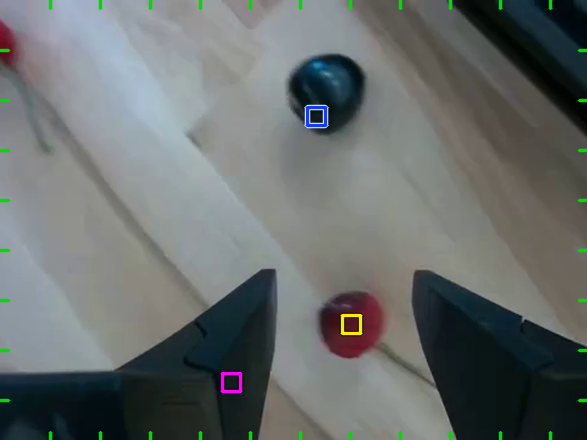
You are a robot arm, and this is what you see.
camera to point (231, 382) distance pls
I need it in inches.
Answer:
2.6 in
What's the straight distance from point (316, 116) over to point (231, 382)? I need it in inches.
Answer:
3.2 in
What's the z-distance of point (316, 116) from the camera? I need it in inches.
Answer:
4.8 in
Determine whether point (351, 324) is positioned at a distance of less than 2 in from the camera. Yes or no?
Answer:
No
